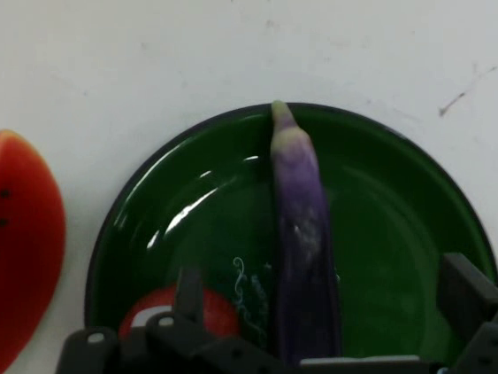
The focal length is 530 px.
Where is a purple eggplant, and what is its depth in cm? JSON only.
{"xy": [302, 230], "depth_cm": 26.8}
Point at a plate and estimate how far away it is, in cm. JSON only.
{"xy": [390, 204], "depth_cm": 30.1}
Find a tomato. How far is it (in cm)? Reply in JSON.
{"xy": [214, 314], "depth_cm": 26.1}
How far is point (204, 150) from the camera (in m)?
0.305
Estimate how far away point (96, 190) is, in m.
0.322
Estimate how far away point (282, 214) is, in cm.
27.4
